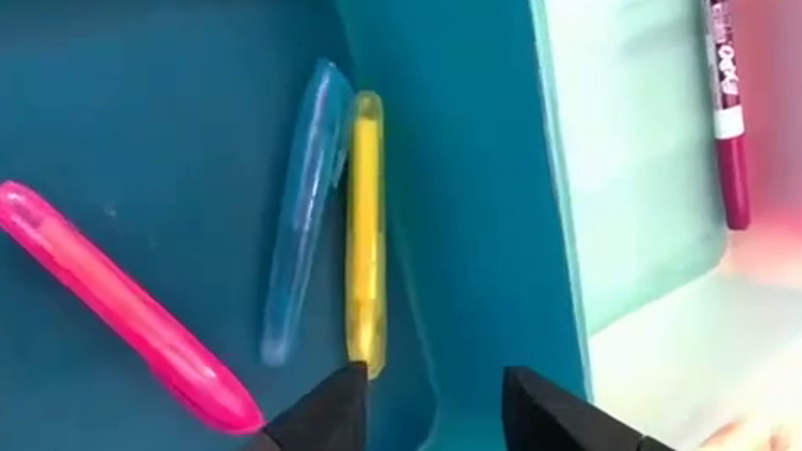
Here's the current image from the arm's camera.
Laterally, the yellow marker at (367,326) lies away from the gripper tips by 1.9 centimetres to the left.
